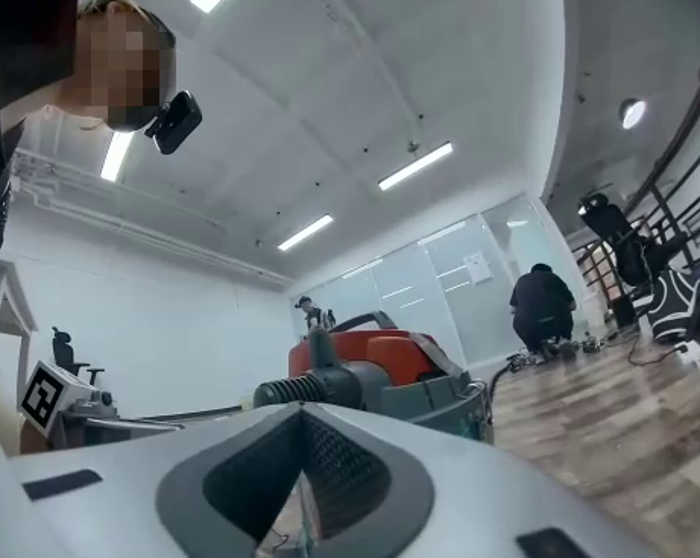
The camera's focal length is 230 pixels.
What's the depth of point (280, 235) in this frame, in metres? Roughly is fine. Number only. 5.4
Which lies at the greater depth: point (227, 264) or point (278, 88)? point (227, 264)
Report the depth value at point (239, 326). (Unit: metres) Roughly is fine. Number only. 4.3
